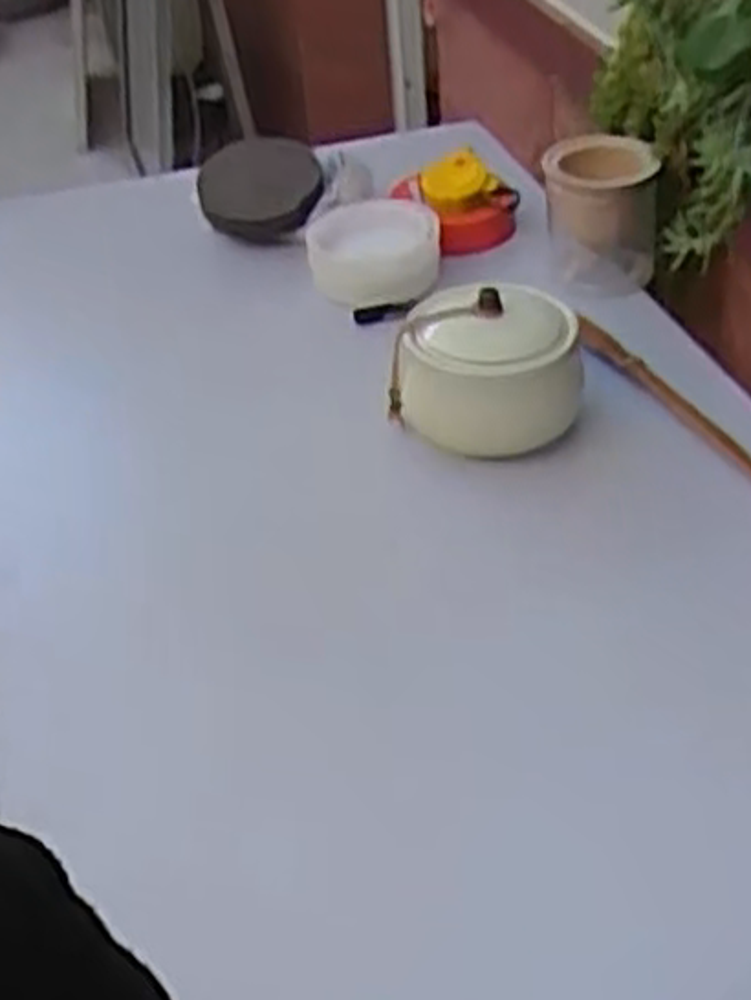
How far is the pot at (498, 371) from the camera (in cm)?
99.0
